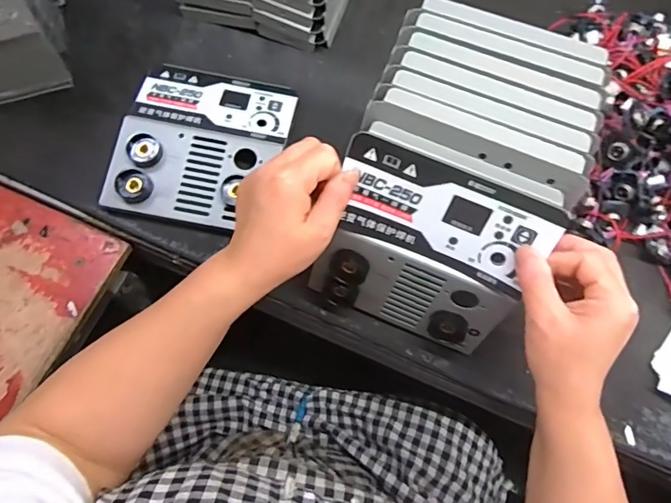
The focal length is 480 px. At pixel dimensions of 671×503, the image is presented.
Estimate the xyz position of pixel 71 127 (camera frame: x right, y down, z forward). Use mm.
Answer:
(-270, -126, 491)

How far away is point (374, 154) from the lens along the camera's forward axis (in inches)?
13.05

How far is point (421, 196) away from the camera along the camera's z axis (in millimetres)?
339

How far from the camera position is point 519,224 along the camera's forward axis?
0.33 meters

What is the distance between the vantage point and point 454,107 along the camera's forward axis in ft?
1.08

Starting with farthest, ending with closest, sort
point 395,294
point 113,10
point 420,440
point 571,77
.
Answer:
point 113,10 → point 420,440 → point 395,294 → point 571,77

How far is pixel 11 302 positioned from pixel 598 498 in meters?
0.50

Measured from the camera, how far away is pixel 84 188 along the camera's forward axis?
473mm

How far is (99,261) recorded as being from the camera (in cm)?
46.4

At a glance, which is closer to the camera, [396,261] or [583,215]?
[396,261]

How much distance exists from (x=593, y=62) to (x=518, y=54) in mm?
51

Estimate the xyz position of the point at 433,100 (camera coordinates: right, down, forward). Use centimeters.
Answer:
(6.7, -10.3, 32.8)

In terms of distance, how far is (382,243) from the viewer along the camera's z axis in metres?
0.37

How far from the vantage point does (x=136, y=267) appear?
0.52 metres

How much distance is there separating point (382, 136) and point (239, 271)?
0.433 ft

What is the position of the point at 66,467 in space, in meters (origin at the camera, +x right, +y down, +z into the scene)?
(-0.158, 0.127, 0.283)

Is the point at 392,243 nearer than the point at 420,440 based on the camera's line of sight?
Yes

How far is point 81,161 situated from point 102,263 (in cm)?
10.7

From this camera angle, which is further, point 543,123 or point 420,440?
point 420,440

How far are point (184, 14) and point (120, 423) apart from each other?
0.44 metres

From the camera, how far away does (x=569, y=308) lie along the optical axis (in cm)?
31.2

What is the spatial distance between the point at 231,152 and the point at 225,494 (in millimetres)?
296

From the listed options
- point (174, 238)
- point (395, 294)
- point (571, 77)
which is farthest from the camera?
point (174, 238)
